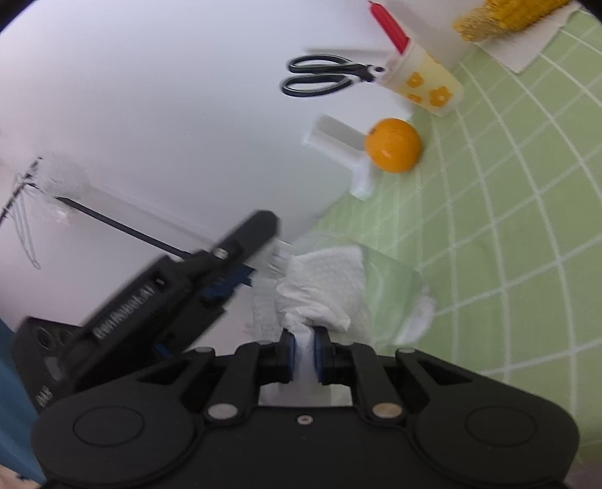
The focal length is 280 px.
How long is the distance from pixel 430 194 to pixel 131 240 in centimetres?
74.1

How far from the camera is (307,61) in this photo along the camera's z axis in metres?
0.282

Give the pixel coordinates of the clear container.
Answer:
(379, 278)

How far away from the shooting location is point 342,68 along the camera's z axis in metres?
0.254

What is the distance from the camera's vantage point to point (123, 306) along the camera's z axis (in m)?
0.095

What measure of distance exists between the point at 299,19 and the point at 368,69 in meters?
0.112

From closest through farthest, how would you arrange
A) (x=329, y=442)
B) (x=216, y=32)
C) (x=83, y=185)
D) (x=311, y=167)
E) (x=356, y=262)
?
(x=329, y=442), (x=356, y=262), (x=216, y=32), (x=311, y=167), (x=83, y=185)

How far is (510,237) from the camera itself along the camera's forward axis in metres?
0.132

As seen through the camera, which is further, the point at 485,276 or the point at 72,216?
the point at 72,216

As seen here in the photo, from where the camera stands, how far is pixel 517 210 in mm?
132

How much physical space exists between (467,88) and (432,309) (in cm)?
22.9

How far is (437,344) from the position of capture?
160mm

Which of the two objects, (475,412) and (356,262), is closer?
(475,412)

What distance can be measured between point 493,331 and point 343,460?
124 millimetres

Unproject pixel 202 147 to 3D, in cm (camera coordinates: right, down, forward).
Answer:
(-19.4, -21.0, 46.4)

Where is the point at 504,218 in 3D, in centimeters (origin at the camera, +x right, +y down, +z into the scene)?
(12.1, -2.6, 14.0)

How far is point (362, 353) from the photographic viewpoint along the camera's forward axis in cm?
8.8

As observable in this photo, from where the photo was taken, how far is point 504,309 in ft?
0.397
